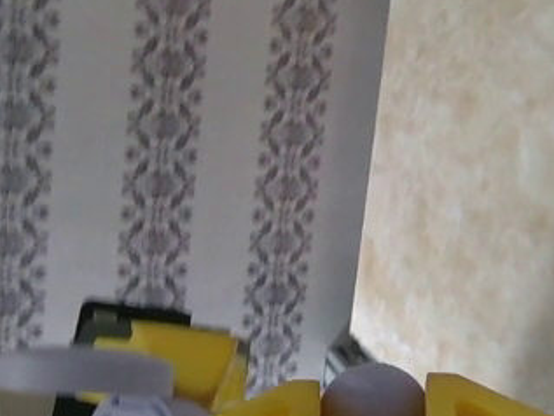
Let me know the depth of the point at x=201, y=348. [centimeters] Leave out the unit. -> 22
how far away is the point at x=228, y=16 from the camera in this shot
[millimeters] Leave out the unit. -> 682
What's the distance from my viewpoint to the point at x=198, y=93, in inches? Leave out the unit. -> 27
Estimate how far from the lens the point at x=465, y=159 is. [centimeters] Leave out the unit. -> 54
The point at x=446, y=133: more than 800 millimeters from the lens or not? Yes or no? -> no
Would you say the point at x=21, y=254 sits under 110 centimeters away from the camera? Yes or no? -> yes
